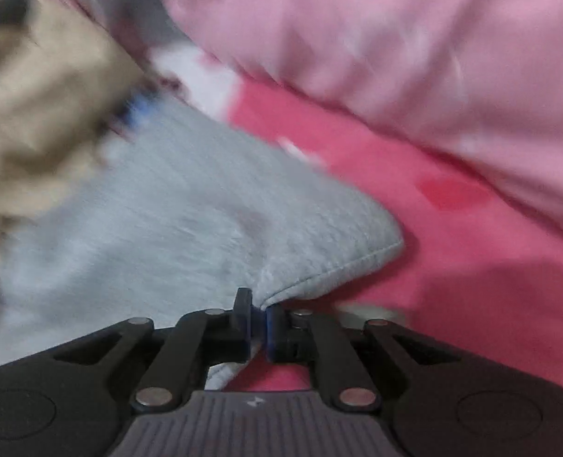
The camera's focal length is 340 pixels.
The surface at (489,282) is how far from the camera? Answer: 15.4 centimetres
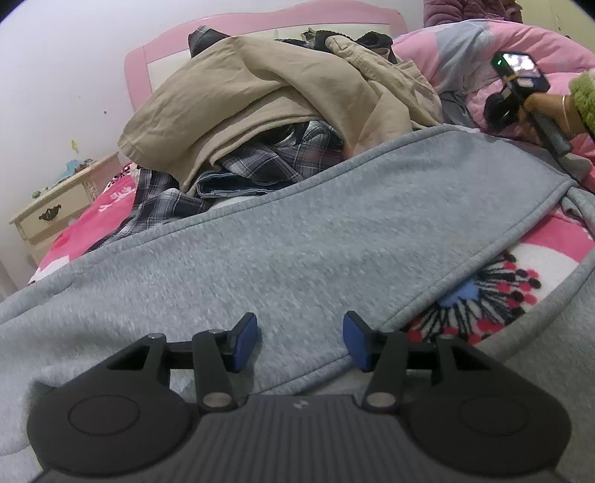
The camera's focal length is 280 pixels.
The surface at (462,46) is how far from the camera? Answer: 36.6 centimetres
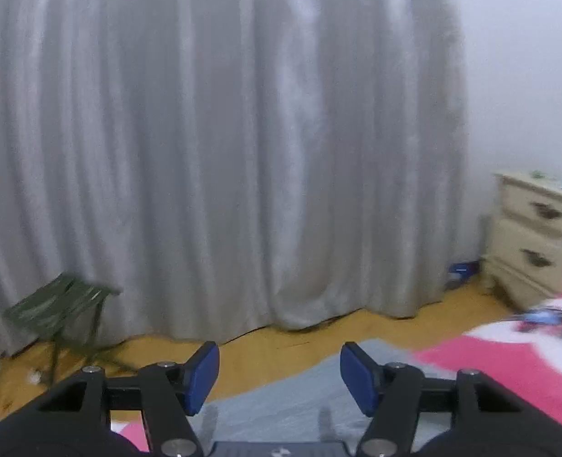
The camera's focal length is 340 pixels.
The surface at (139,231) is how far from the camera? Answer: 101.2 centimetres
